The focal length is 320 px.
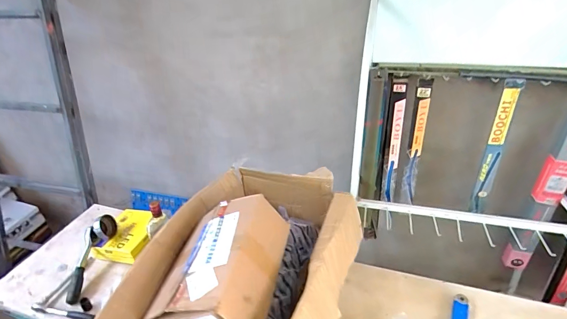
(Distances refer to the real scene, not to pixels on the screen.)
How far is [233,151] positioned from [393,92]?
30.67 inches

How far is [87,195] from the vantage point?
1372 mm

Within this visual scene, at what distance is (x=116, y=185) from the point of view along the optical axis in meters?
1.756

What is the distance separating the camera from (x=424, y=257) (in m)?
1.470

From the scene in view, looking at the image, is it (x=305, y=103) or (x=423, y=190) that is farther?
(x=423, y=190)

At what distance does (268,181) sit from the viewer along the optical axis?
1014 millimetres

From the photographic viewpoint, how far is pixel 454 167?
1.329 metres

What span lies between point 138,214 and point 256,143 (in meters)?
0.584

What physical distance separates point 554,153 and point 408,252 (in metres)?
0.682

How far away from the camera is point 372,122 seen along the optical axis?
3.959ft

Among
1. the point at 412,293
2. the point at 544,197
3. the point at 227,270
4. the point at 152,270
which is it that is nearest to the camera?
the point at 227,270

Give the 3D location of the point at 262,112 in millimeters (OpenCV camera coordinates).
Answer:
(-86, -198, 1356)

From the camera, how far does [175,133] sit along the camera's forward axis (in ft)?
5.007

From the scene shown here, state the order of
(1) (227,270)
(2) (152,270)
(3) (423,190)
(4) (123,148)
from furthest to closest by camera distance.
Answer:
(4) (123,148)
(3) (423,190)
(2) (152,270)
(1) (227,270)

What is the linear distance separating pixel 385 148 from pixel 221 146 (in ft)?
2.453

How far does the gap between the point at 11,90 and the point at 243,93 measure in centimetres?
97.3

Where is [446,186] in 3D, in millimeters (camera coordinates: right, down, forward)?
(697, 116, 1389)

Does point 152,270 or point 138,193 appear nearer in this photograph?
point 152,270

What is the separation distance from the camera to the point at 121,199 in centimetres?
180.0

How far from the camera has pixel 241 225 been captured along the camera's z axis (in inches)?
29.38

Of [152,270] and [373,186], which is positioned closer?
[152,270]

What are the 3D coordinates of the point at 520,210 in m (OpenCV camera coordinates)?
(0.884, 0.192, 1.207)

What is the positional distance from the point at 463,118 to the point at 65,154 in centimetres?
193.6
